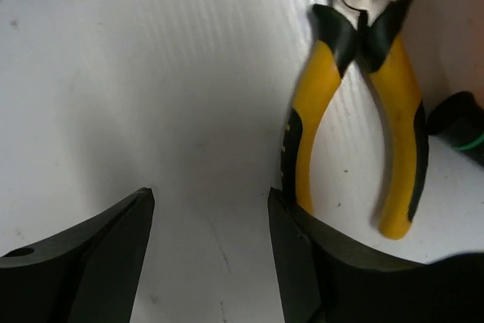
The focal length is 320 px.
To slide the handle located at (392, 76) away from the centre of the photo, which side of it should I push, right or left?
left
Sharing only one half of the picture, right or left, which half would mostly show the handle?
right
